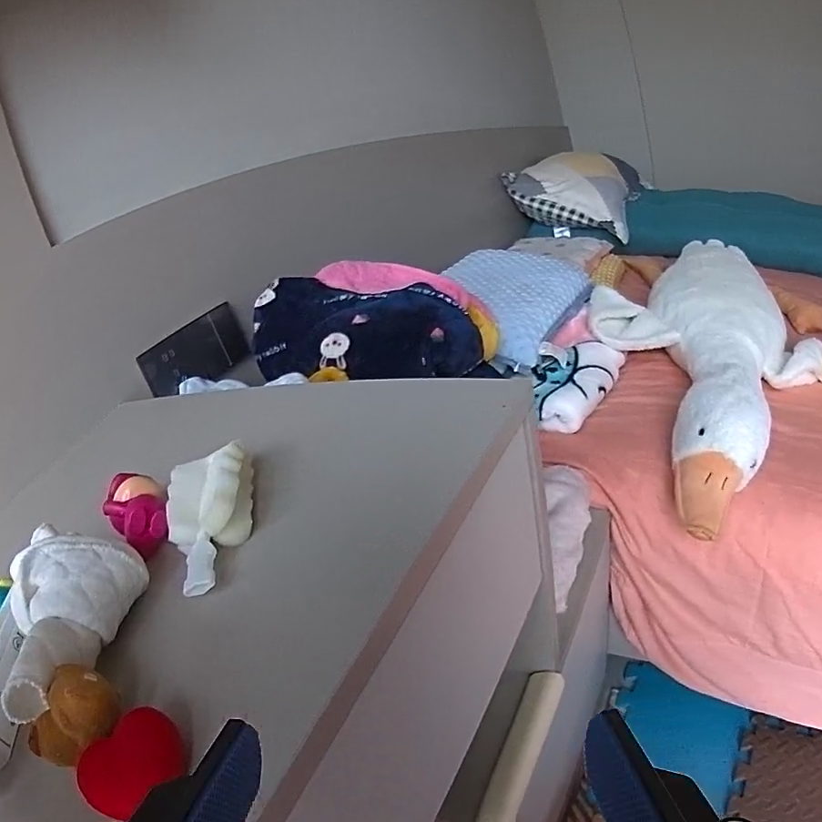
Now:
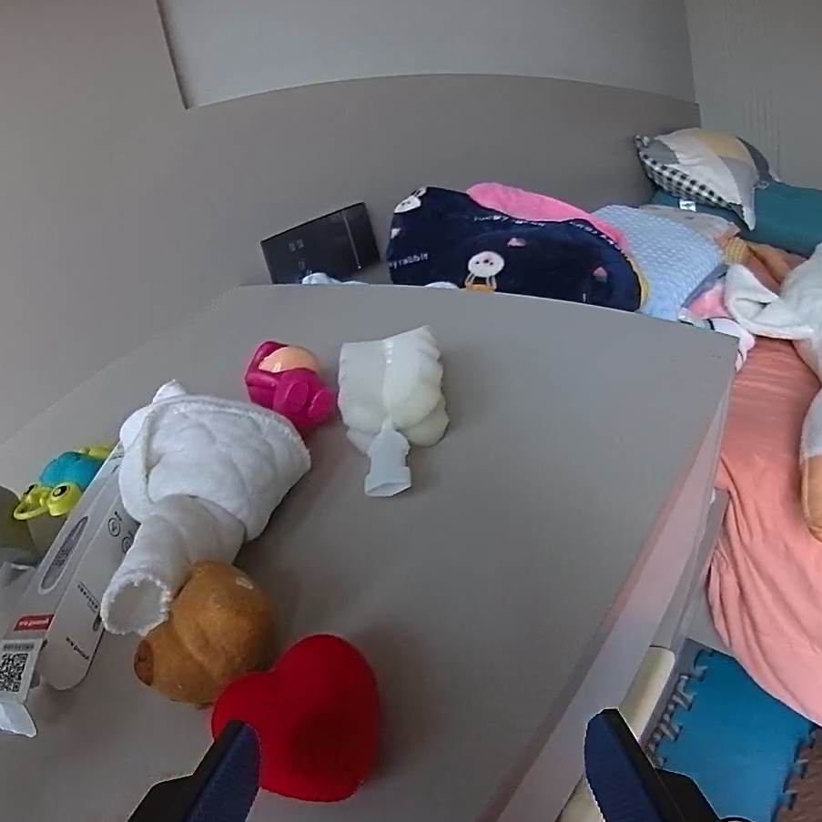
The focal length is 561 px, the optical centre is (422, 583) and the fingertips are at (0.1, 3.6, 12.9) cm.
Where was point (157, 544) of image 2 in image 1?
[30, 657]
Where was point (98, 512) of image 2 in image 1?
[5, 634]
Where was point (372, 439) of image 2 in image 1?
[190, 549]
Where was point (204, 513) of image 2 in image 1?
[65, 629]
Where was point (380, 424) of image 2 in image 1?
[195, 536]
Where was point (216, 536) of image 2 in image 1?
[75, 645]
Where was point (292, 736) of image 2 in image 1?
[120, 779]
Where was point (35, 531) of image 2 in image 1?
out of view
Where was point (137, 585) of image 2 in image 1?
[19, 687]
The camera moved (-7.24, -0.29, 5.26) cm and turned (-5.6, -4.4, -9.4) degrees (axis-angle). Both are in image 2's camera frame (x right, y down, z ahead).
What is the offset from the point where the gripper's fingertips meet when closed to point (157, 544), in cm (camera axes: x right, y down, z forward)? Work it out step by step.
Same point in image 1: (30, 657)
Lens distortion: too large to triangulate
Depth by eye ≈ 15.3 cm
Right of the camera ≈ -7.9 cm
Down from the camera ≈ -1.1 cm
Offset = (right, down, depth) - fingertips = (-7.9, -1.1, 15.3) - (0.1, 3.6, 12.9) = (-8.0, -4.7, 2.4) cm
Is that point where the fingertips would close? no
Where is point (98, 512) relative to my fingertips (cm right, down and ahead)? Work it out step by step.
Same point in image 1: (5, 634)
Lens distortion: too large to triangulate
Depth by eye ≈ 21.2 cm
Right of the camera ≈ -14.0 cm
Down from the camera ≈ -3.0 cm
Offset = (right, down, depth) - fingertips = (-14.0, -3.0, 21.2) - (0.1, 3.6, 12.9) = (-14.1, -6.6, 8.3) cm
Is that point where the fingertips would close? no
